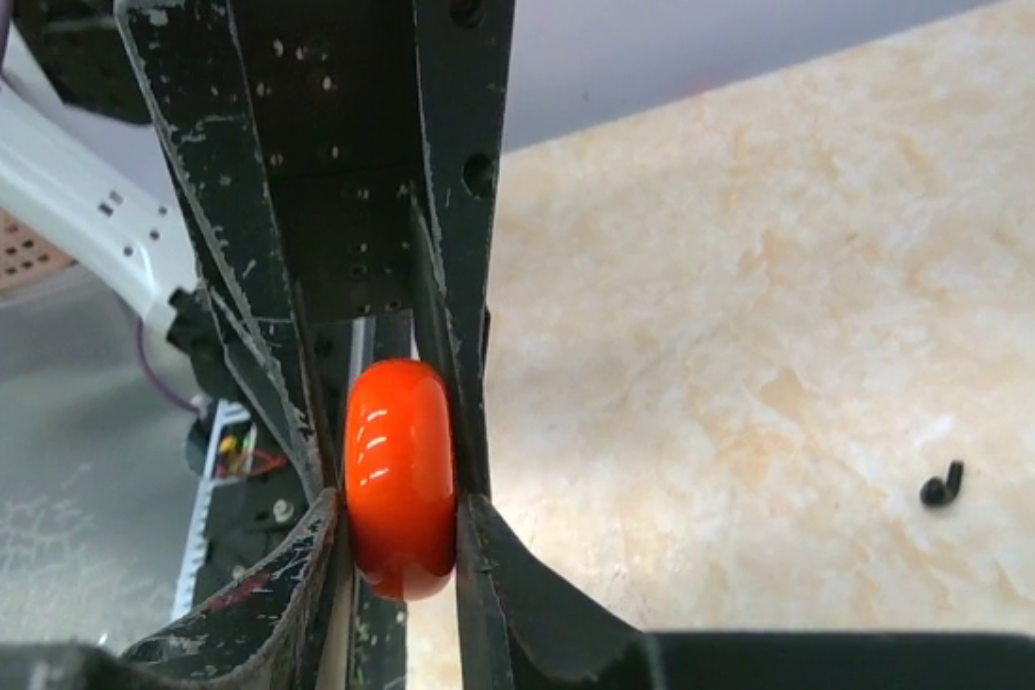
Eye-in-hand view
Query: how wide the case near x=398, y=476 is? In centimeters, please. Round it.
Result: To fit around the case near x=398, y=476, the fingers should spread 2 cm.
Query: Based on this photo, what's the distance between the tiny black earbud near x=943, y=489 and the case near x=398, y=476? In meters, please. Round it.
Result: The direct distance between the tiny black earbud near x=943, y=489 and the case near x=398, y=476 works out to 0.36 m.
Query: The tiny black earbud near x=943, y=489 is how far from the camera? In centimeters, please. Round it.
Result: The tiny black earbud near x=943, y=489 sits 37 cm from the camera.
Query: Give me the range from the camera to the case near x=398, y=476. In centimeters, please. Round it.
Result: Measured from the camera, the case near x=398, y=476 is 13 cm away.
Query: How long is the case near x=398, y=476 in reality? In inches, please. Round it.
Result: Judging from the image, the case near x=398, y=476 is about 2 in long.
